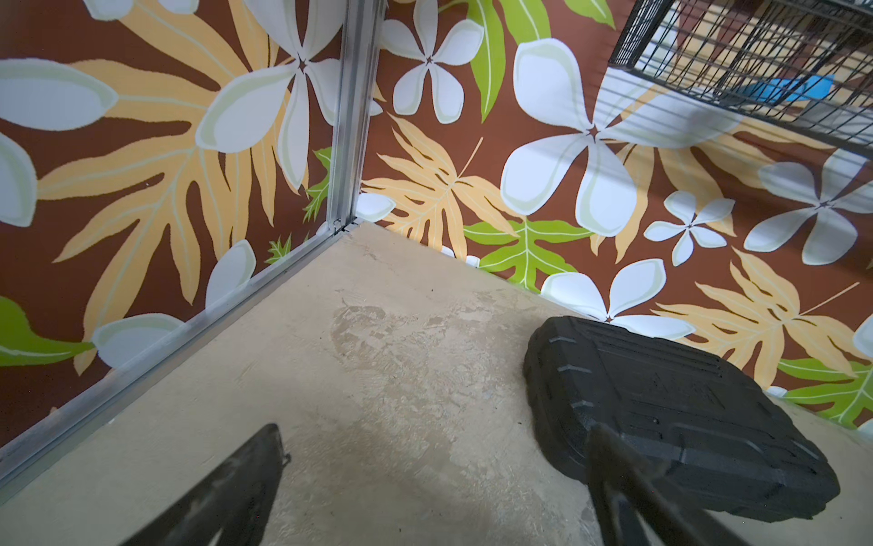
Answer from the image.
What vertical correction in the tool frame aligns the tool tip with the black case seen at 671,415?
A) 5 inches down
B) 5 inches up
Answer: A
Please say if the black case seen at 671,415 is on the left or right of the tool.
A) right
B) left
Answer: A
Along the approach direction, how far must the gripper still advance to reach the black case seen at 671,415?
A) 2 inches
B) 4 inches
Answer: B
